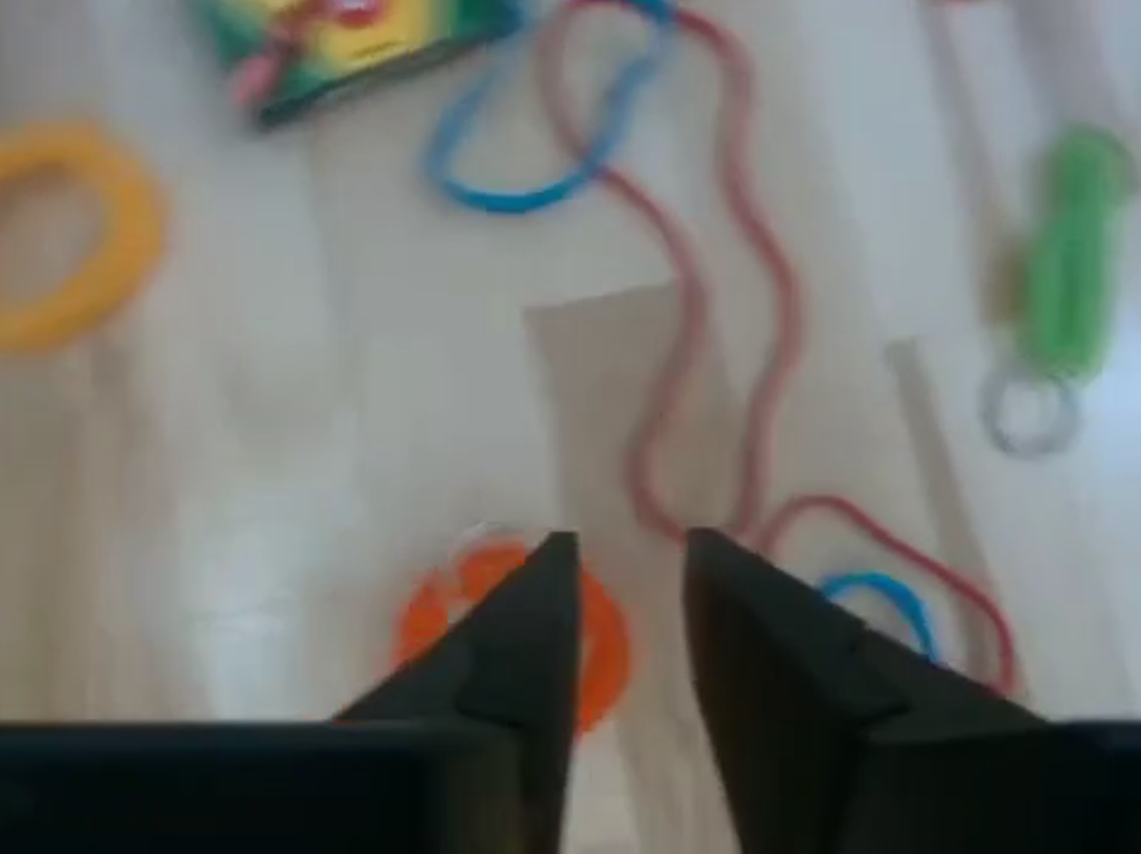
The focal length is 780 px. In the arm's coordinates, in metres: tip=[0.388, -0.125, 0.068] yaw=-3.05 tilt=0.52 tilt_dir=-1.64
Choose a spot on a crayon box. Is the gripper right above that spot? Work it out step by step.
Crayon box: pixel (352, 37)
Going straight down, the gripper lands at: (582, 562)
Gap right in the image ≈ -0.055 m
Gap up in the image ≈ 0.122 m
Image right, in the arm's axes = (cos(yaw), sin(yaw)) = (cos(-3.05), sin(-3.05)) = (-0.996, -0.091)
Image up, in the arm's axes = (-sin(yaw), cos(yaw)) = (0.091, -0.996)
Move = gap right × image right + gap up × image up = -0.055 × (-0.996, -0.091) + 0.122 × (0.091, -0.996) = (0.066, -0.117) m
Target = tip + move = (0.388, -0.125) + (0.066, -0.117) = (0.454, -0.242) m
Distance to move = √(0.066² + (-0.117)²) = 0.134 m
Lined up (within 0.02 m)? 0.134 ≥ 0.02, so no
